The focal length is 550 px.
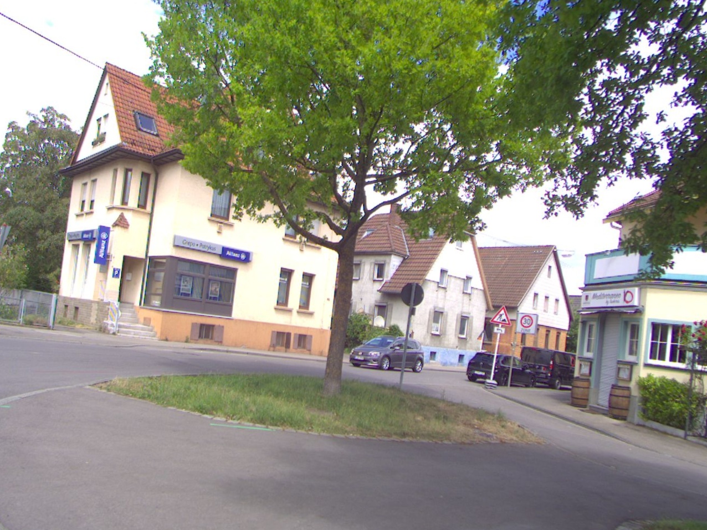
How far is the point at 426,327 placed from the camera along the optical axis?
3467 cm

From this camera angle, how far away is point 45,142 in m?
45.4

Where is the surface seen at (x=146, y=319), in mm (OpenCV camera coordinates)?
(-8967, 2256, 22999)

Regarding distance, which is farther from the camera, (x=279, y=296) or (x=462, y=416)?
(x=279, y=296)

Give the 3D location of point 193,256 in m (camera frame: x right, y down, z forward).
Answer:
(-6.84, -0.35, 23.01)

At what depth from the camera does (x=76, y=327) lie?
2329cm

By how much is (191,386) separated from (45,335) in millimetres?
9911

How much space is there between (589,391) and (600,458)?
8.50 meters

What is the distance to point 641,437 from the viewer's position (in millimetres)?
13841

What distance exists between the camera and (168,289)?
2223 centimetres

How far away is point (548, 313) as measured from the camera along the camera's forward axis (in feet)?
152

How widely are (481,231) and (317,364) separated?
12796mm

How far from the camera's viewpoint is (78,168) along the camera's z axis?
26043 millimetres

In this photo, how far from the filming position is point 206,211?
2348cm

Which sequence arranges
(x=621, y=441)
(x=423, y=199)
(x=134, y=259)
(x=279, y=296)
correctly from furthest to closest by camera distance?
(x=279, y=296) → (x=134, y=259) → (x=621, y=441) → (x=423, y=199)

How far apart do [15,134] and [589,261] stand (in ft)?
146

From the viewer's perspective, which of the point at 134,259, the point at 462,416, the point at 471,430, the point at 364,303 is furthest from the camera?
the point at 364,303

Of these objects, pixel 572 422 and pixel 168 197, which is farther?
pixel 168 197

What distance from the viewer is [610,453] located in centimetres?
1090

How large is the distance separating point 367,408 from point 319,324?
18217mm

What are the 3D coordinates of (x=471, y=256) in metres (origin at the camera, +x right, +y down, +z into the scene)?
(8.01, -0.52, 38.12)

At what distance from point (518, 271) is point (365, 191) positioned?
38.6 meters

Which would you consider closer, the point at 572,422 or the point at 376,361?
the point at 572,422
